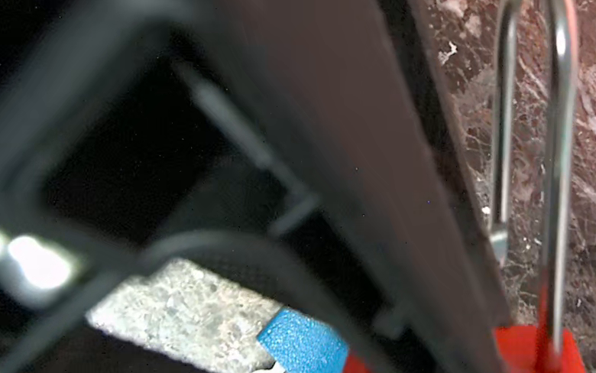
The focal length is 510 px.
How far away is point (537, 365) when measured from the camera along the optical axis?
0.257ft

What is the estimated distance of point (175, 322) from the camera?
0.772 feet

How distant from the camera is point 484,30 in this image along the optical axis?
234 mm

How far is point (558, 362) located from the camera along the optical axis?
0.253ft

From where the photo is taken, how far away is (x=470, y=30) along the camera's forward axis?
23.5 centimetres
